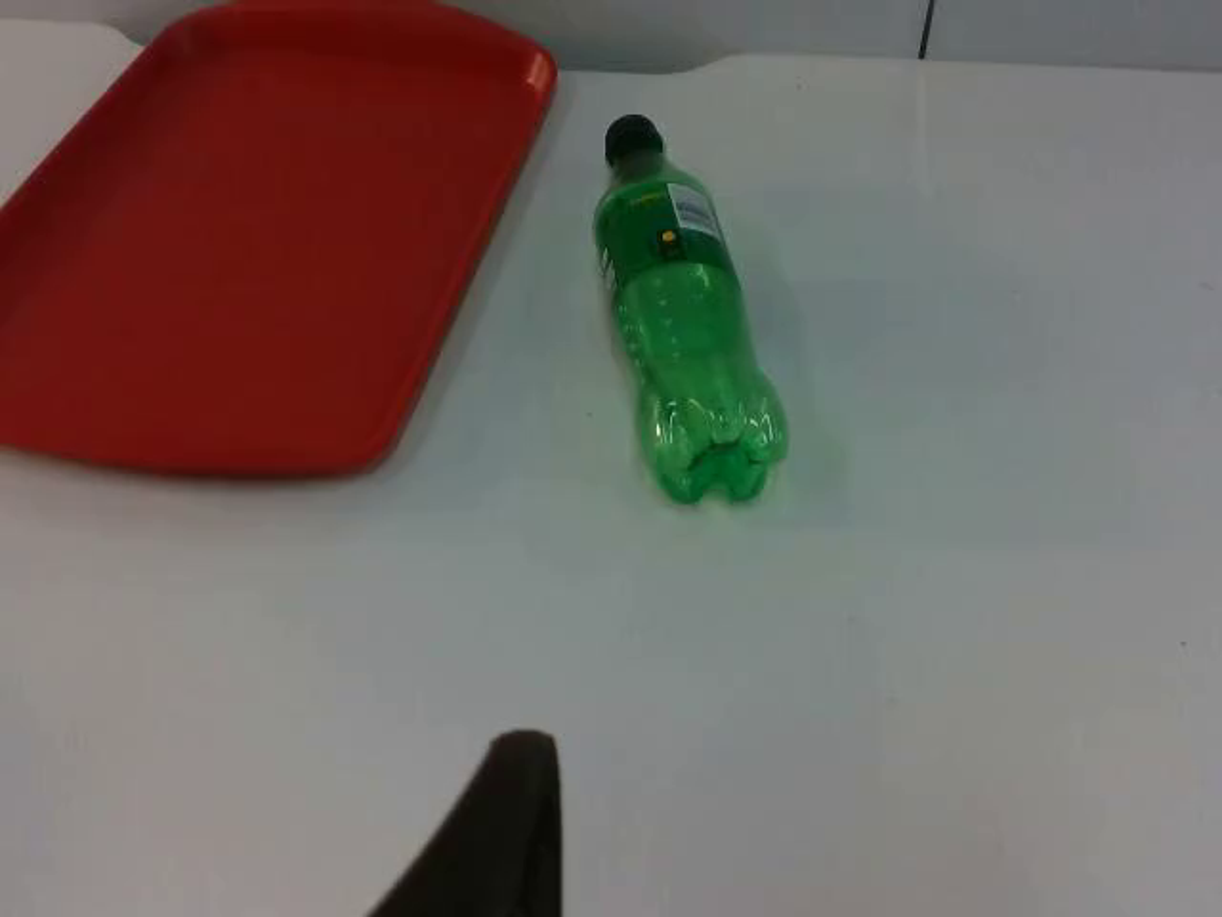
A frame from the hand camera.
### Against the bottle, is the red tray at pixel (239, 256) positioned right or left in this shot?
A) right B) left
B

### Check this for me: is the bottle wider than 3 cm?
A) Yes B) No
A

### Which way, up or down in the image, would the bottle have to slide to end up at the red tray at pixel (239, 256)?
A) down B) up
B

